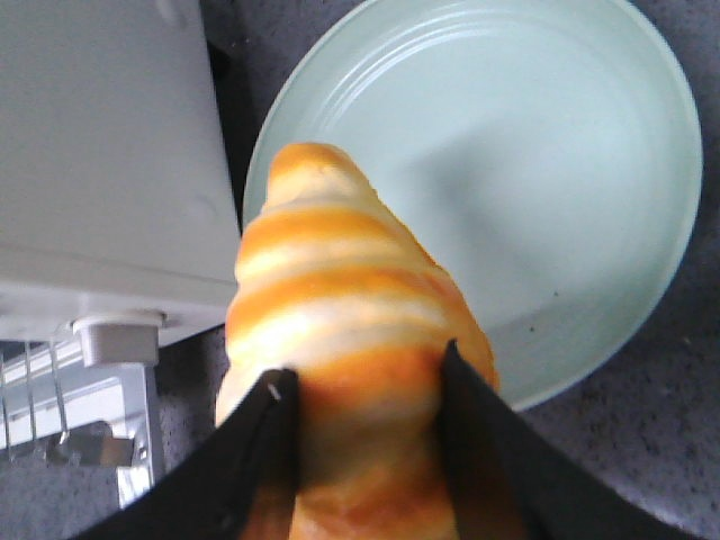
1. From where this photo was taken, how far away is point <695, 500>? Use centimetres.
18.6
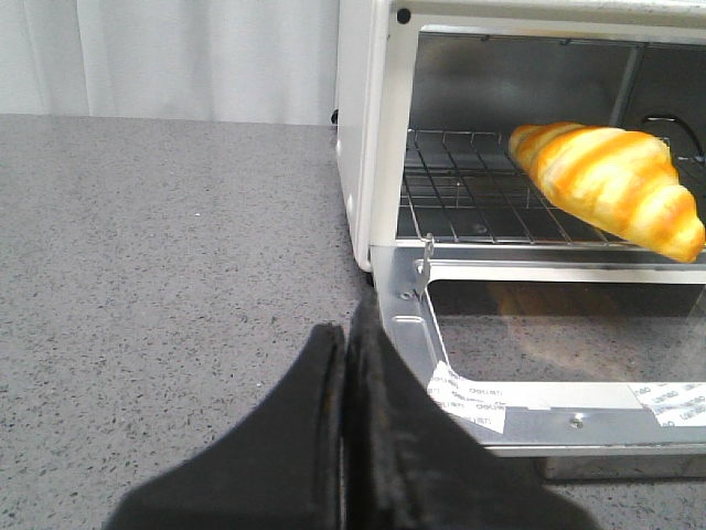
2. From where this photo was taken, how far away is point <33, 114>? Use centimetres.
69.2
